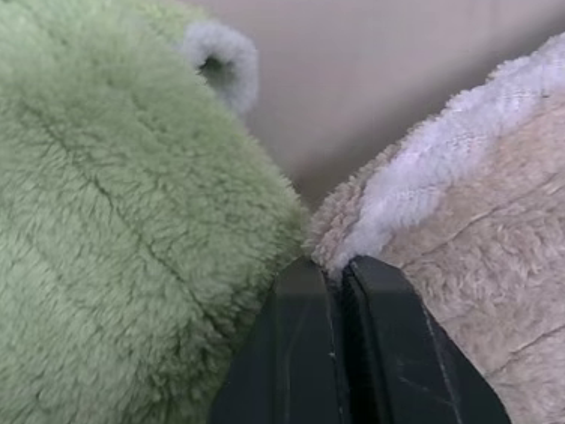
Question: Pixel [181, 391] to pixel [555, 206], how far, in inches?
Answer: 2.8

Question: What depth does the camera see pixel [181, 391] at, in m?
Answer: 0.091

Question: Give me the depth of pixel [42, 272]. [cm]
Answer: 9.0

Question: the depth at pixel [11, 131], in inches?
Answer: 3.8

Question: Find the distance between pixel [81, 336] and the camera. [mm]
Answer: 87

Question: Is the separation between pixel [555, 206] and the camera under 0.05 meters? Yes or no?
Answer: No.

